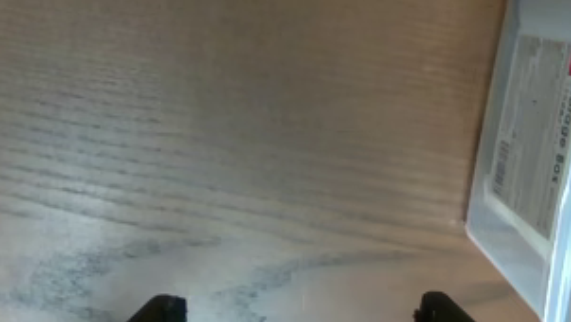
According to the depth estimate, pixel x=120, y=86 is 27.9 centimeters from the camera.
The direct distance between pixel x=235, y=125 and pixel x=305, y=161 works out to 4.0 centimeters.
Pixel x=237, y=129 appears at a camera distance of 29.5 centimeters.
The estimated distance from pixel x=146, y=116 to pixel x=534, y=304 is 18.7 centimeters.
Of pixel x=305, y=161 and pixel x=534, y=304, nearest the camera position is pixel x=534, y=304.
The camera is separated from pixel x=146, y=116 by 28.5 centimeters.
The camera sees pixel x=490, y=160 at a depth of 30.7 centimeters.
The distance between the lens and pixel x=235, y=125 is 29.4 centimeters.
